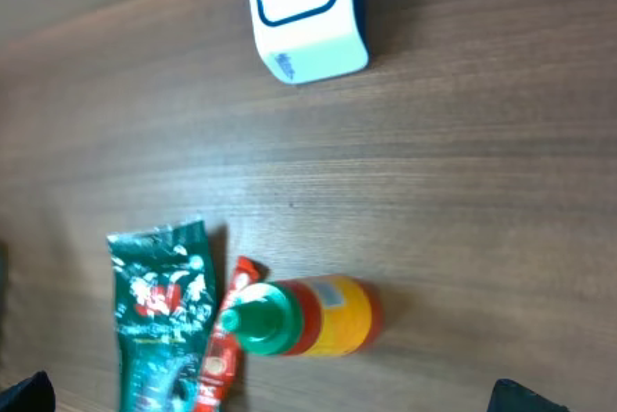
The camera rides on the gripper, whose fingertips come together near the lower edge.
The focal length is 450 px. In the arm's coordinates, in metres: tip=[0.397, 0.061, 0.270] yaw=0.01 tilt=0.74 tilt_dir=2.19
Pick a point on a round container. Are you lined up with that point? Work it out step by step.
Round container: pixel (312, 315)
Where the gripper would land if lowered straight down: (443, 335)
Offset right in the image ≈ -0.061 m
Offset up in the image ≈ 0.016 m
Image right, in the arm's axes = (cos(yaw), sin(yaw)) = (cos(0.01), sin(0.01)) = (1.000, 0.010)
Image up, in the arm's axes = (-sin(yaw), cos(yaw)) = (-0.010, 1.000)
Move = offset right * image right + offset up * image up = -0.061 * (1.000, 0.010) + 0.016 * (-0.010, 1.000) = (-0.061, 0.015) m
Goal = tip + move = (0.397, 0.061) + (-0.061, 0.015) = (0.336, 0.076) m
Length of the move = sqrt((-0.061)^2 + 0.015^2) = 0.063 m
Lined up (within 0.02 m)? 0.063 >= 0.02, so no
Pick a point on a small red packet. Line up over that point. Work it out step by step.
Small red packet: pixel (223, 348)
Where the gripper would land if lowered straight down: (443, 335)
Offset right in the image ≈ -0.192 m
Offset up in the image ≈ -0.017 m
Image right, in the arm's axes = (cos(yaw), sin(yaw)) = (cos(0.01), sin(0.01)) = (1.000, 0.010)
Image up, in the arm's axes = (-sin(yaw), cos(yaw)) = (-0.010, 1.000)
Move = offset right * image right + offset up * image up = -0.192 * (1.000, 0.010) + (-0.017) * (-0.010, 1.000) = (-0.192, -0.019) m
Goal = tip + move = (0.397, 0.061) + (-0.192, -0.019) = (0.205, 0.042) m
Length of the move = sqrt((-0.192)^2 + (-0.019)^2) = 0.193 m
Lined up already (within 0.02 m)? 0.193 >= 0.02, so no
